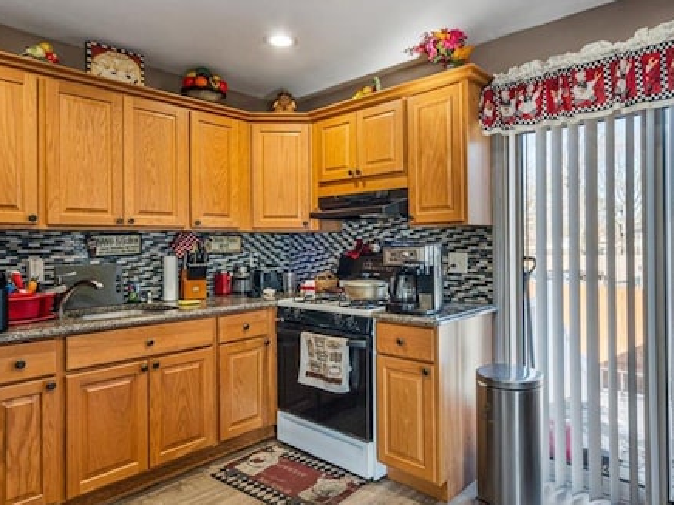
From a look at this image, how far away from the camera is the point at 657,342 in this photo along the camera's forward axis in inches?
82.2

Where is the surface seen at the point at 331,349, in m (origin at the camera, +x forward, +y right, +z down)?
(2.72, -0.03, 0.56)

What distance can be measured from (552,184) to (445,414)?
1311 millimetres

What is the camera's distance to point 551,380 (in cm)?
246

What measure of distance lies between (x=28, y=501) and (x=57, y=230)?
1.36m

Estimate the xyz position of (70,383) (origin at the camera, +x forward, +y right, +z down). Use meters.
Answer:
(2.29, -1.24, 0.61)

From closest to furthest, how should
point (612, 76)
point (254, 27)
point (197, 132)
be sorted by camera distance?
point (612, 76) → point (254, 27) → point (197, 132)

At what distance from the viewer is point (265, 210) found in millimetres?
3375

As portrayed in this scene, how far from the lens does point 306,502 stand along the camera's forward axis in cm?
240

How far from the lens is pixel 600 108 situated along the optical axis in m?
2.18

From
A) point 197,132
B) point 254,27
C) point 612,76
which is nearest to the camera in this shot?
point 612,76

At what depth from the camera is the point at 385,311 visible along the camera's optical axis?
2.60 meters

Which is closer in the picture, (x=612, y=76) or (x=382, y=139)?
(x=612, y=76)

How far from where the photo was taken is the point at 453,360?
238cm

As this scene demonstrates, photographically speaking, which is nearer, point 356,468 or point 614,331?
point 614,331

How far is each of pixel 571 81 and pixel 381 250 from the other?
1.56 metres

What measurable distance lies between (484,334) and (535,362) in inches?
11.9

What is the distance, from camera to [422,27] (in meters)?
2.60

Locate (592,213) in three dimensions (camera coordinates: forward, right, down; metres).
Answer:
(2.26, 1.27, -0.19)

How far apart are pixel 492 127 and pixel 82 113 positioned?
2250 mm

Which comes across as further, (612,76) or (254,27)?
(254,27)

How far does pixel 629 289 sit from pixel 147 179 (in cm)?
270

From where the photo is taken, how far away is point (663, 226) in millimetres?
2063
